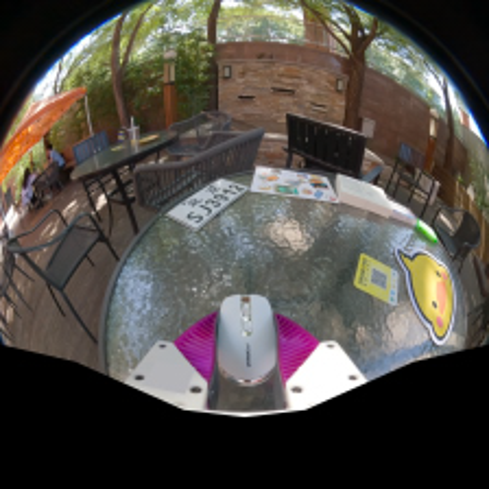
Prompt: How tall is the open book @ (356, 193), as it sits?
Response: 3.3cm

